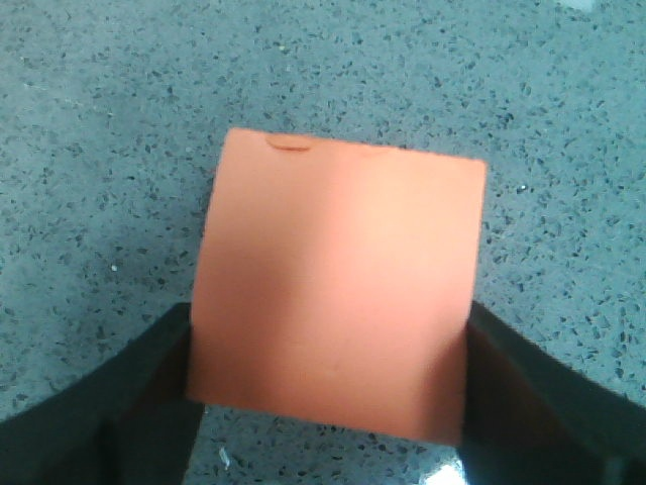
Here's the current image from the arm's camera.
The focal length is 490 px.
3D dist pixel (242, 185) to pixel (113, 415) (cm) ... 5.4
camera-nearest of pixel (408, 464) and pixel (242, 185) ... pixel (242, 185)
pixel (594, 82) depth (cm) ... 18.0
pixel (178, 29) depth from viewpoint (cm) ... 18.9
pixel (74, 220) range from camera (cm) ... 17.2
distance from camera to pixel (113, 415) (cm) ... 7.0
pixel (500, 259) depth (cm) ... 16.6
